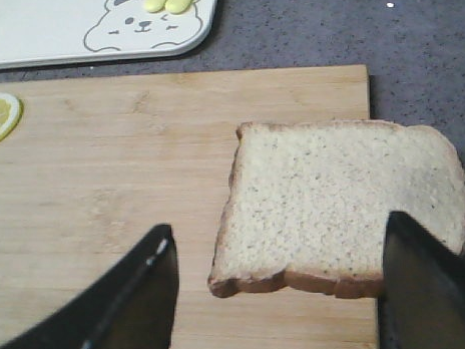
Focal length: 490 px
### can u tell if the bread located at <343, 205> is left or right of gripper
right

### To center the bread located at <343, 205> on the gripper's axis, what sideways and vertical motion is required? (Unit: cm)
right by 3.5, down by 7.2

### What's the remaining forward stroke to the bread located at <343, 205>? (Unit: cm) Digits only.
14.7

